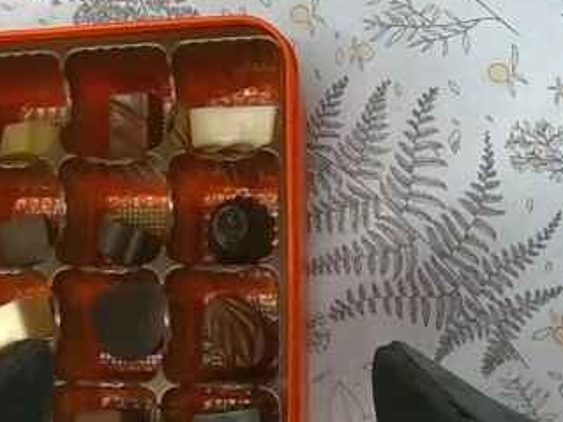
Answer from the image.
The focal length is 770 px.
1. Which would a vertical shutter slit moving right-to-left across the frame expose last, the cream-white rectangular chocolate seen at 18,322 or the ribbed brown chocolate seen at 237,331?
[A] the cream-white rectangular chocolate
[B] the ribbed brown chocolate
A
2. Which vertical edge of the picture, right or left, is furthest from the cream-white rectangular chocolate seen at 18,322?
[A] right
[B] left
A
